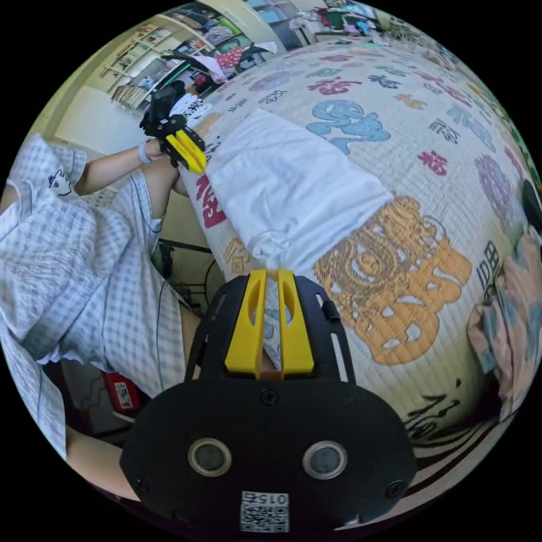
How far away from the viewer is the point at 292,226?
172mm

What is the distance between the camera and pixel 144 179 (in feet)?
1.078

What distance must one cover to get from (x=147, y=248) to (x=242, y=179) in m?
0.300

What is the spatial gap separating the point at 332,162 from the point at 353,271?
13.7 cm

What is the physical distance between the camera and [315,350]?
64 mm

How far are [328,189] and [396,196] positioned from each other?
0.079 m

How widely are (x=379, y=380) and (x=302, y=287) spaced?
0.452 feet

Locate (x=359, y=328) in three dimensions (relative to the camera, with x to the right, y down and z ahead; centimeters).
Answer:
(8.7, 5.3, 13.9)

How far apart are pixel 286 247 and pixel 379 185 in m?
0.132

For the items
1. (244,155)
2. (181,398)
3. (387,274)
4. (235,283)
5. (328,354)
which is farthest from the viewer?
(244,155)

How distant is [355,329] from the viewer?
0.140 meters

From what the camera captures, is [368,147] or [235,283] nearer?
[235,283]

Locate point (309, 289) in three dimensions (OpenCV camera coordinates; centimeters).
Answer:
(2.3, 0.9, 9.9)

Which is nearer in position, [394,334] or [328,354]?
[328,354]

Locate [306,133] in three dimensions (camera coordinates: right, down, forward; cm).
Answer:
(5.2, -21.5, 18.1)

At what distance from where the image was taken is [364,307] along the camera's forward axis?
141 millimetres

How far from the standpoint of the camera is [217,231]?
0.814 feet

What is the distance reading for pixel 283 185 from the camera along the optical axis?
18.7 cm

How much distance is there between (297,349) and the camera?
0.215ft

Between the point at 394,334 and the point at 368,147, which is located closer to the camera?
the point at 394,334

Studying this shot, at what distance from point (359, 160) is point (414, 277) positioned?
0.500 ft

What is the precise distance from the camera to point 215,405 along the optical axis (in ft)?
0.133

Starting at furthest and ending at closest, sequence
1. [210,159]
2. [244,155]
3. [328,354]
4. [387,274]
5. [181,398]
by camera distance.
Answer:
[210,159] > [244,155] > [387,274] > [328,354] > [181,398]
